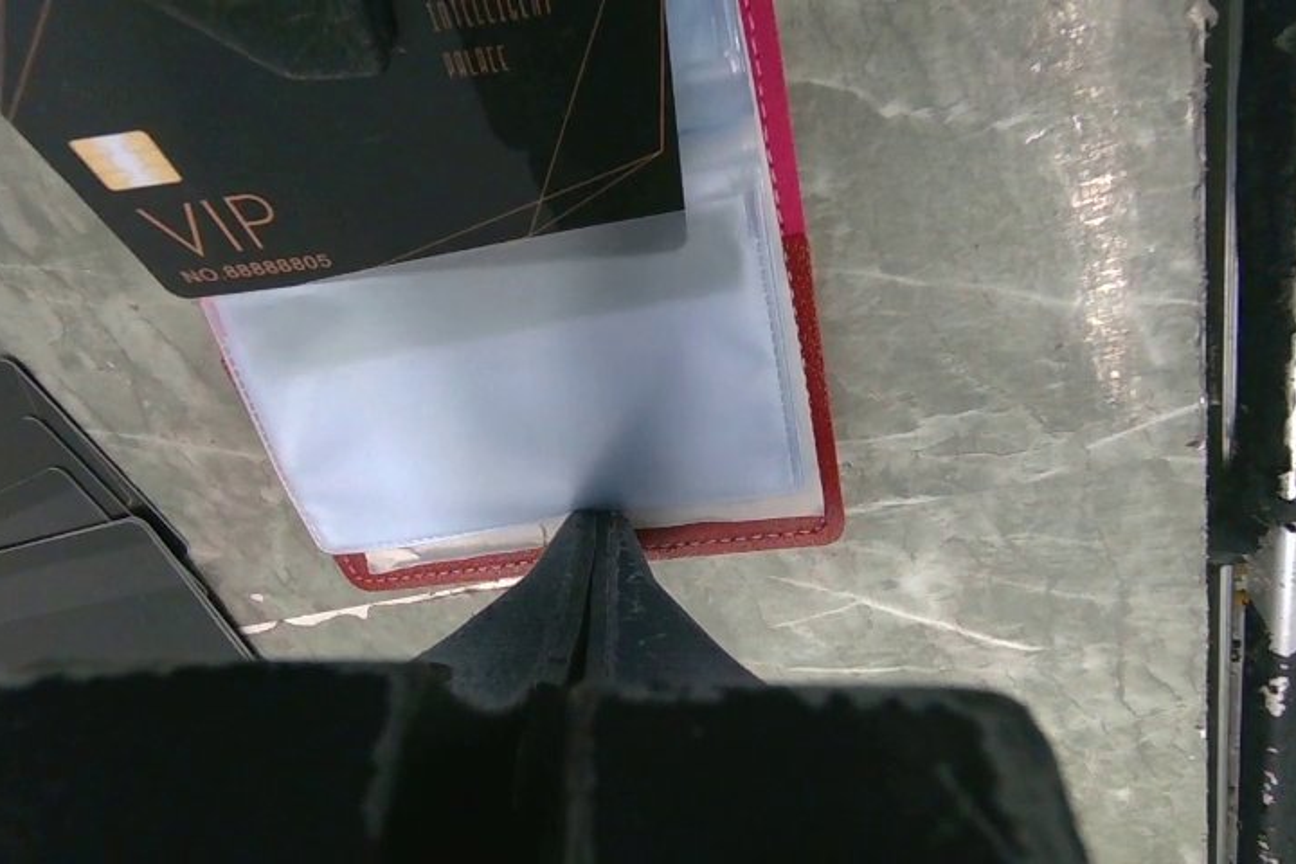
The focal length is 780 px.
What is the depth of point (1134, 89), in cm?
10.5
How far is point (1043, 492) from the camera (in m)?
0.137
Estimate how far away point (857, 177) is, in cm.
11.5
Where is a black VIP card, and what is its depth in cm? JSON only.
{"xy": [296, 139], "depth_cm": 10.0}
